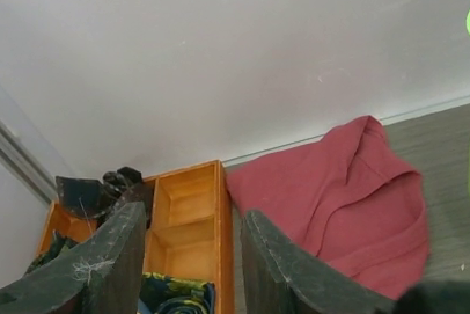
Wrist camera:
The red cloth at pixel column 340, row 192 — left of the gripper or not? no
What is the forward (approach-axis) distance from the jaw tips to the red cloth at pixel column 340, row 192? 214 millimetres
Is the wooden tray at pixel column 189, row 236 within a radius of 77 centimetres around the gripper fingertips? yes
